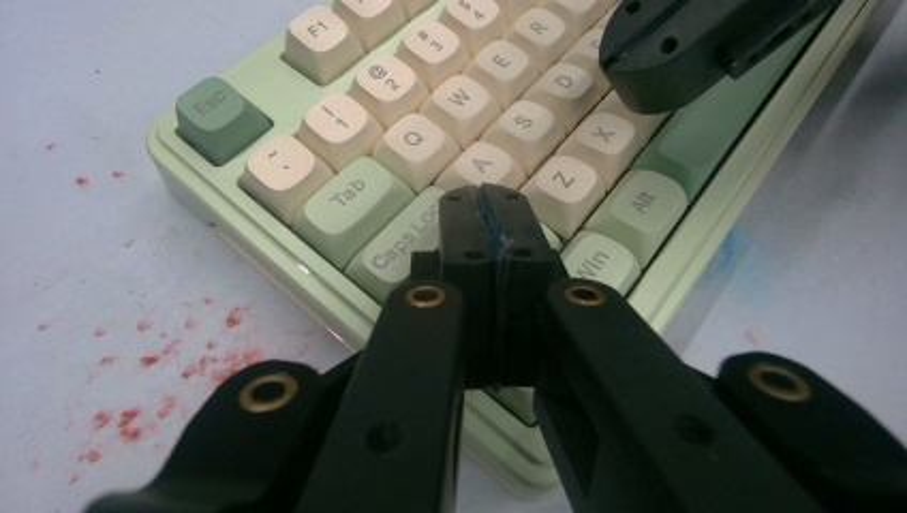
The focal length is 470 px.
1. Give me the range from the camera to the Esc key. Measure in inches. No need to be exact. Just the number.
5
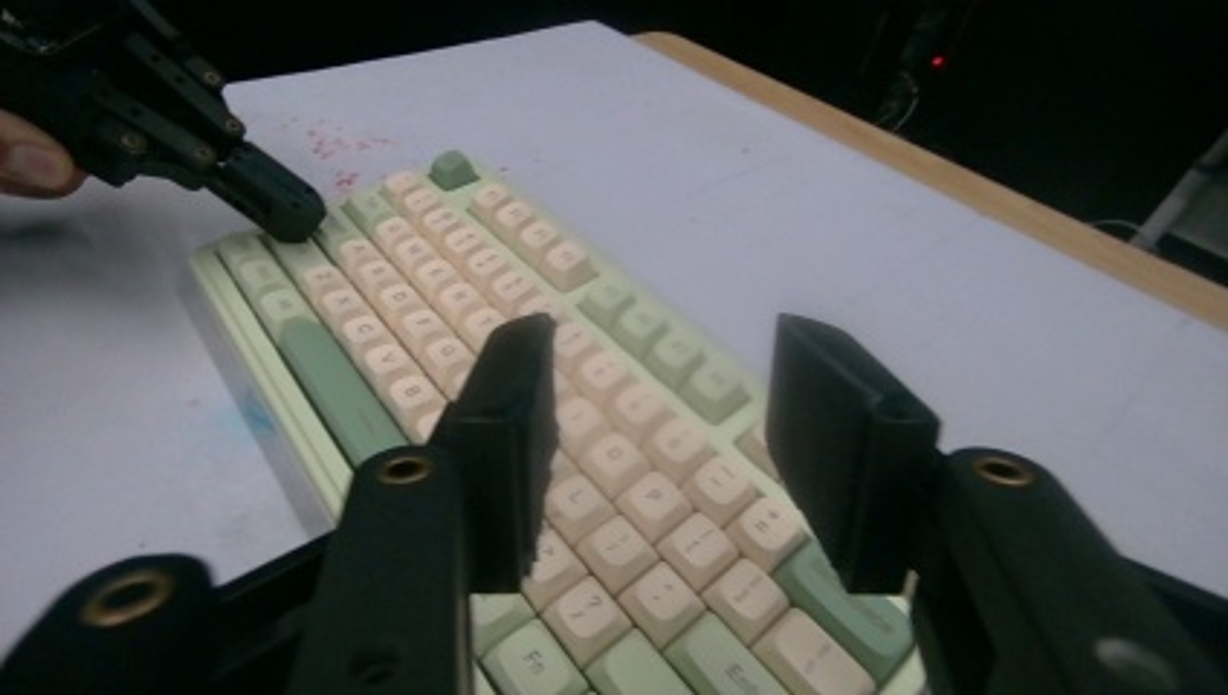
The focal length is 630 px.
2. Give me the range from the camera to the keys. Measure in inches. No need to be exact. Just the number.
7
